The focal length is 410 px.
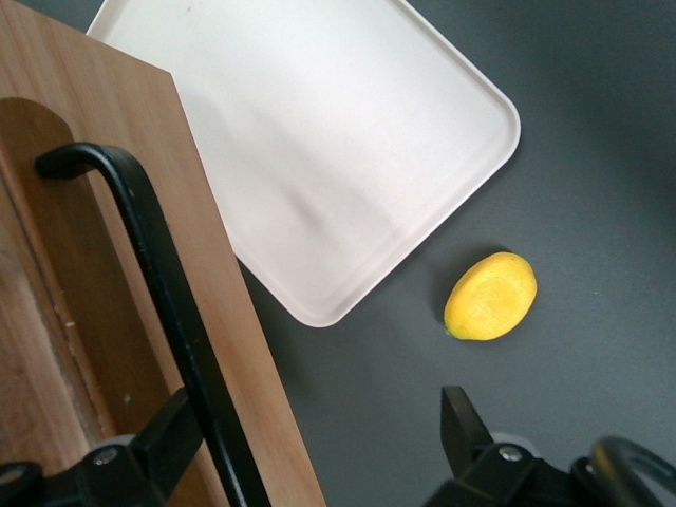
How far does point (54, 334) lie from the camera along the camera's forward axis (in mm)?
128

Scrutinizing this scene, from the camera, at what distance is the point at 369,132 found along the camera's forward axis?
0.359 metres

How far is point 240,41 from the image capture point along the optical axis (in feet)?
1.227

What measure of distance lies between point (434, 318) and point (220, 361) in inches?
9.25

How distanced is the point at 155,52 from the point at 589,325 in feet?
1.558

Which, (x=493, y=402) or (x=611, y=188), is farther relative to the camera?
(x=493, y=402)

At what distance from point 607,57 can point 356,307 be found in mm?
289

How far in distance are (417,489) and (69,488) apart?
39.2cm

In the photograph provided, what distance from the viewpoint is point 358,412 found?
1.351 ft

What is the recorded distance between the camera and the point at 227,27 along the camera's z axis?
1.230 ft

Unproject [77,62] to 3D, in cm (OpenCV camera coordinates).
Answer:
(-11.6, -8.4, 17.7)

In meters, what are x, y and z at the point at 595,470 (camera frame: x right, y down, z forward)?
(0.055, 0.047, 0.088)

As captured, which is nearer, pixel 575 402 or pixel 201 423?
pixel 201 423

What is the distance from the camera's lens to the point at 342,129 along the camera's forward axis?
14.35 inches

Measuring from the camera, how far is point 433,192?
35.4 cm

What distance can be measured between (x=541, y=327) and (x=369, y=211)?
0.182 meters

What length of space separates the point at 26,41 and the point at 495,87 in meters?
0.304

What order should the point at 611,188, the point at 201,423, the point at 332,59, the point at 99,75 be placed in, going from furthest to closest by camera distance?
the point at 332,59
the point at 611,188
the point at 99,75
the point at 201,423

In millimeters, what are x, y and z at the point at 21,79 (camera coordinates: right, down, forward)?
(-119, -64, 149)

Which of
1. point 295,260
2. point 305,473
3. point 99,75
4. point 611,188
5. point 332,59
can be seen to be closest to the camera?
point 99,75

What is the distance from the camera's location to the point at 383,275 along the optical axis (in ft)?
1.220

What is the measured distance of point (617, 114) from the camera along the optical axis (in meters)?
0.311

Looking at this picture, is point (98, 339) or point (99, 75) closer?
point (98, 339)
